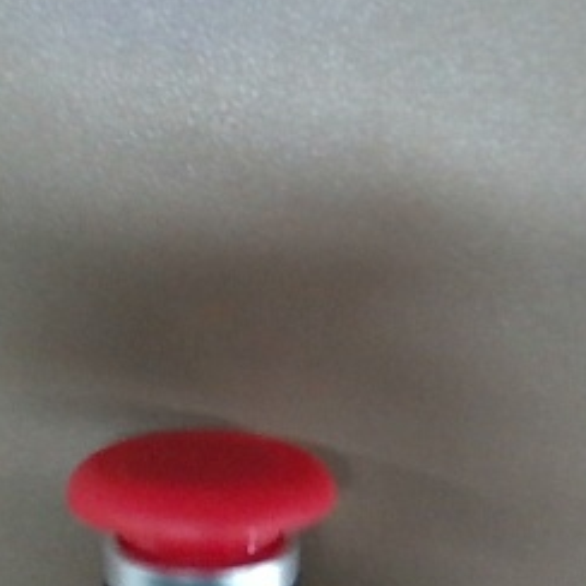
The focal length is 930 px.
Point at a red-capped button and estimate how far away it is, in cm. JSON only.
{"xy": [195, 500], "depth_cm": 13.2}
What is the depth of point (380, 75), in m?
0.138
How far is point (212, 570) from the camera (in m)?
0.133
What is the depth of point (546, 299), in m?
0.146
